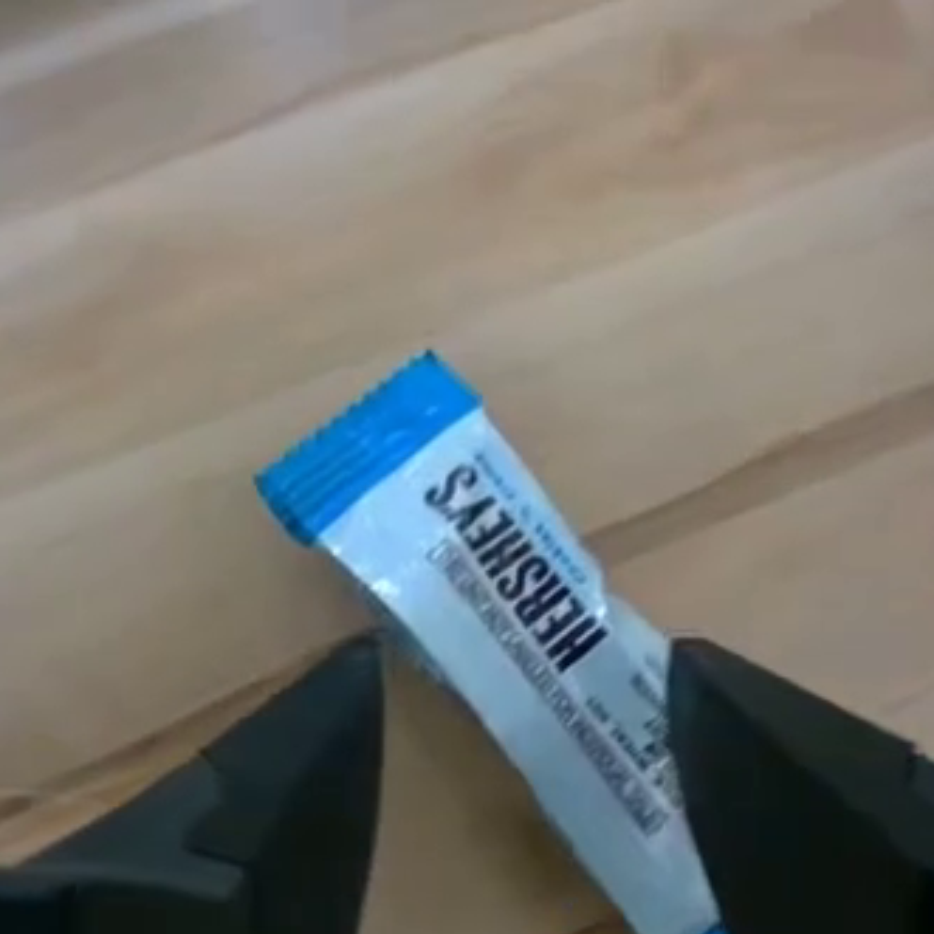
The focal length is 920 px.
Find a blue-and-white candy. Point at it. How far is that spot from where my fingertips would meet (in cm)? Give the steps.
Where the fingertips would meet: at (530, 676), depth: about 11.0 cm
Blue-and-white candy: at (512, 610), depth: about 12.1 cm
Forward = object depth - fingertip depth = 12.1 - 11.0 = 1.1 cm
Right of the fingertips: about -0.1 cm
Down from the fingertips: about -0.7 cm
Total distance = sqrt(forward^2 + right^2 + down^2) = sqrt(1.1^2 + (-0.1)^2 + (-0.7)^2) = 1.3 cm
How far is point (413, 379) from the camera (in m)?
0.130
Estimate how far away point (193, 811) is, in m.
0.065
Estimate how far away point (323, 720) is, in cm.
8.1
